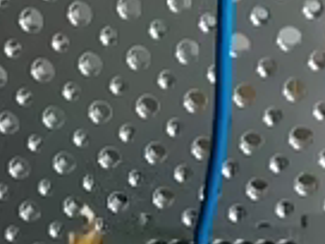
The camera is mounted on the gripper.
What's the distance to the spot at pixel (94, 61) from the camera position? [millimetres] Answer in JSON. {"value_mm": 294}
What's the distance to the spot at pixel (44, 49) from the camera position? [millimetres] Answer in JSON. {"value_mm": 293}
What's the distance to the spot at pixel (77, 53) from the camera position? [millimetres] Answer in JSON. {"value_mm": 292}
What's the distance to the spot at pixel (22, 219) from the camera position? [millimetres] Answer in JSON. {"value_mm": 317}
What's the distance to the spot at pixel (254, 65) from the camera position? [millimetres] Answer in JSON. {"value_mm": 280}
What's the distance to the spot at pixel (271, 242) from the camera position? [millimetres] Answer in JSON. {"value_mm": 120}
